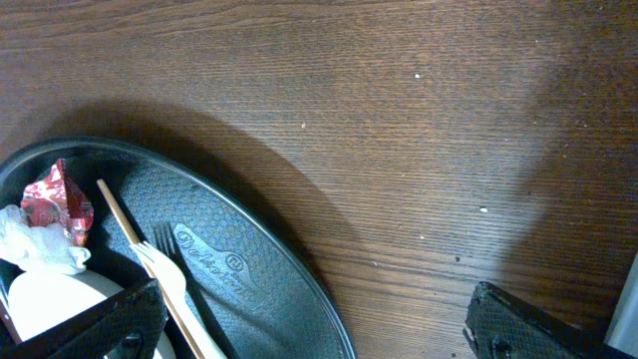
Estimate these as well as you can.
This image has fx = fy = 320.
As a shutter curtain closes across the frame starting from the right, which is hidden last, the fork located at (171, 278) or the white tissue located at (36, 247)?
the white tissue

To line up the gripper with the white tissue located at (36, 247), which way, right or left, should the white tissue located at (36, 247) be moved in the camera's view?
right

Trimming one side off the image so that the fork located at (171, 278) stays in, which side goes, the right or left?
right

